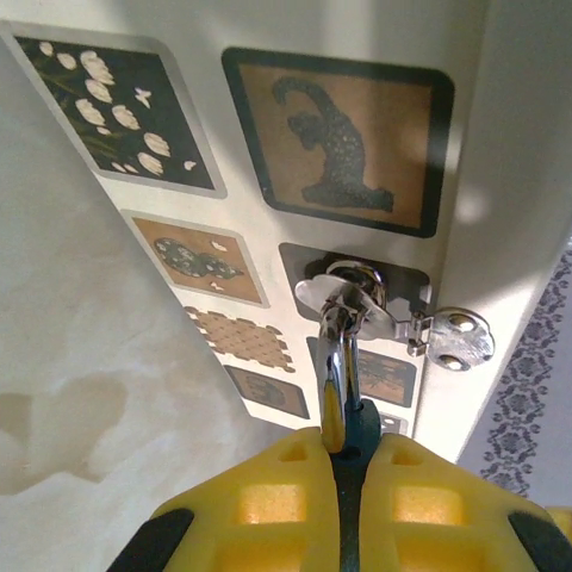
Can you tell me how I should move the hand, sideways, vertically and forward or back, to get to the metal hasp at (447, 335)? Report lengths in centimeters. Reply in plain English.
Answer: To touch the metal hasp at (447, 335), the robot must shift its gripper 1.8 cm right, 2.6 cm up and 0.6 cm forward.
